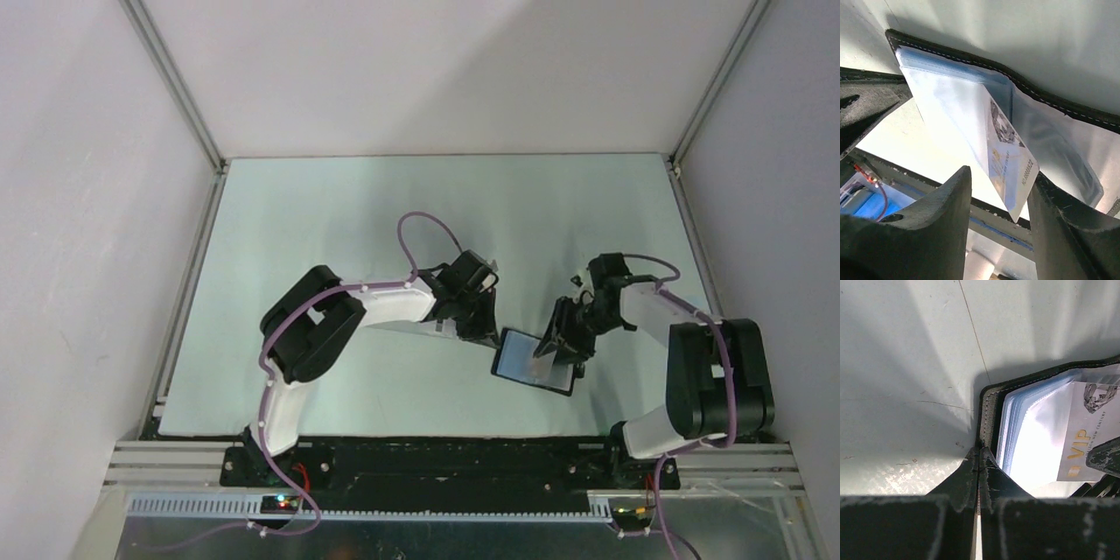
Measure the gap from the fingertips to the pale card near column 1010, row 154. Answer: 35 mm
